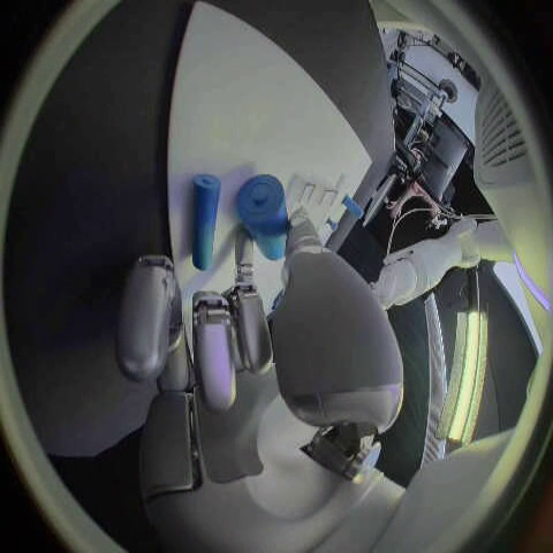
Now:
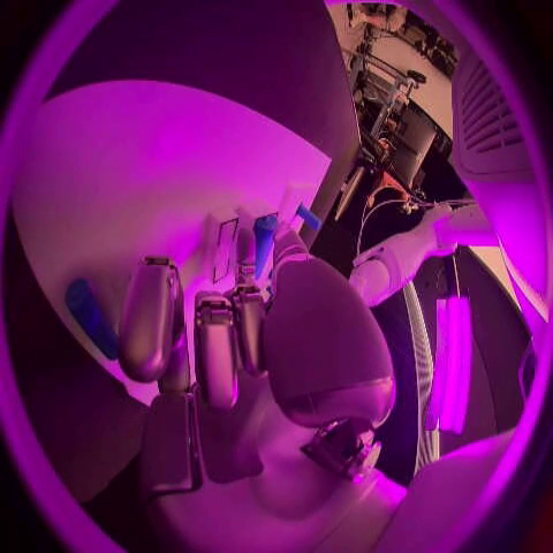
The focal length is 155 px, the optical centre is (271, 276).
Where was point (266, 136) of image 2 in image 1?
[337, 129]
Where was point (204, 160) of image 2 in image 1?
[302, 133]
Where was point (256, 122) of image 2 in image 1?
[334, 116]
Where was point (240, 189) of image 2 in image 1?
[314, 165]
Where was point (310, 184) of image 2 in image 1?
[354, 180]
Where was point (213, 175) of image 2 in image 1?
[304, 147]
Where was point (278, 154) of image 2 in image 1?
[340, 146]
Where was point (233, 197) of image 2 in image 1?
[309, 170]
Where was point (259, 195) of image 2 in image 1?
[323, 176]
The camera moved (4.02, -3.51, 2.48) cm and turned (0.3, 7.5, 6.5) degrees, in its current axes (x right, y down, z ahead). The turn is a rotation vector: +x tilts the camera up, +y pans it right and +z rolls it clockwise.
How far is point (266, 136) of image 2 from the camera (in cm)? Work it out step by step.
Same point in image 1: (337, 129)
Lens distortion: too large to triangulate
Depth: about 10.5 cm
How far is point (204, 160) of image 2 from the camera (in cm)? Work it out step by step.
Same point in image 1: (302, 133)
Lens distortion: too large to triangulate
Depth: about 7.7 cm
